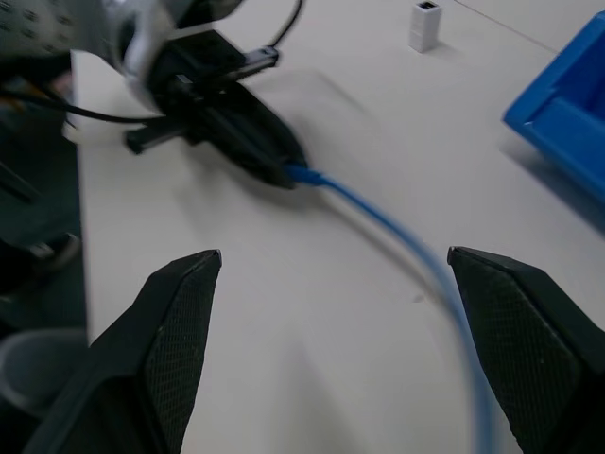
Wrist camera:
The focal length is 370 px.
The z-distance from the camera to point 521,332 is 2.8 in.
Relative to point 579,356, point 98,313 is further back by 6.0 in.
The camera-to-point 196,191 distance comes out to 10.1 in.
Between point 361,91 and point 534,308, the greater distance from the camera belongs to point 361,91.
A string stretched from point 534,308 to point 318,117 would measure 9.8 in.
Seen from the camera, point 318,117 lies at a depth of 11.5 in.
